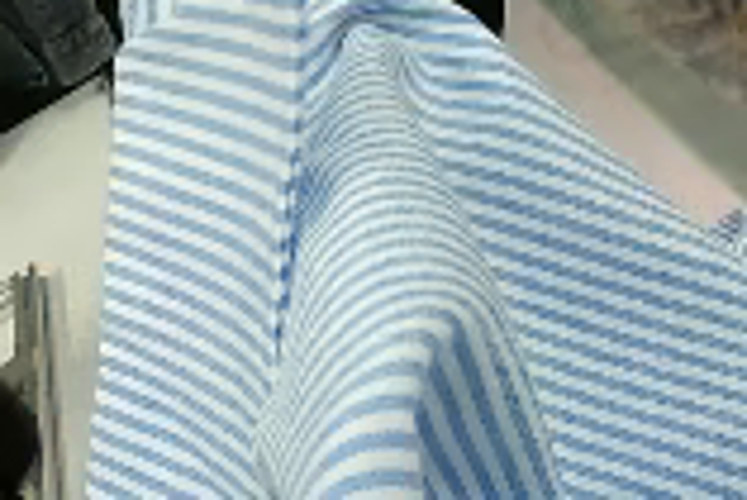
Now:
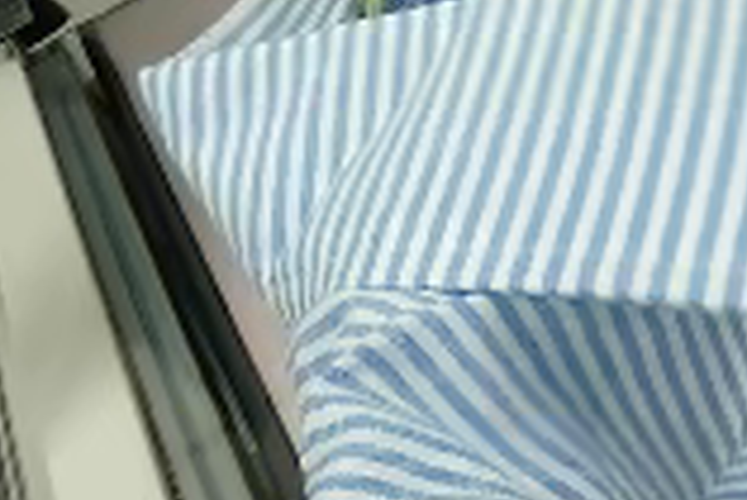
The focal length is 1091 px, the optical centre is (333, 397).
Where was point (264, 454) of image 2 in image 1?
hidden
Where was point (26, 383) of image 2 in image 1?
[75, 395]
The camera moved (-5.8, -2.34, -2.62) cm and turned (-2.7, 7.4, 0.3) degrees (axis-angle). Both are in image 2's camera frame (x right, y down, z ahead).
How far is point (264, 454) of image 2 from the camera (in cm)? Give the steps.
In image 1: hidden, so can't triangulate
Estimated depth ≈ 58.5 cm
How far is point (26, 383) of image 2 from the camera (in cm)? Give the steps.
In image 1: (75, 395)
Lens distortion: small
Without the rotation = (75, 395) rotated by (2.7, -7.4, -0.3) degrees = (-80, 344)
Disparity in x = -80 - 26 = -106 px
Pixels from centre = -80 - 333 = -413 px
Depth = (focal length · move right - pixels from centre · move ahead) / disparity = (1091 · (-5.8) - (-413) · (-2.62)) / (-106) = (-6327.8 - 1082.06) / (-106) = -7409.86 / (-106) = 69.9 cm
